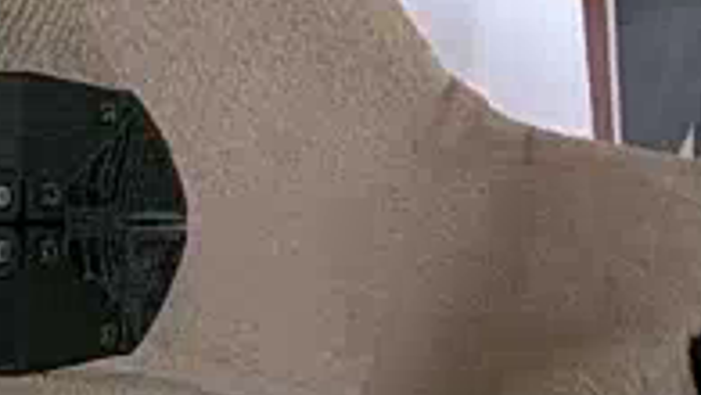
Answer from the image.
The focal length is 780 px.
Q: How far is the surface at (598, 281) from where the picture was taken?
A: about 28.0 centimeters
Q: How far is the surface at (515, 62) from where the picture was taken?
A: about 45.9 centimeters
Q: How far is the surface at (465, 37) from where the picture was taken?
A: about 40.8 centimeters
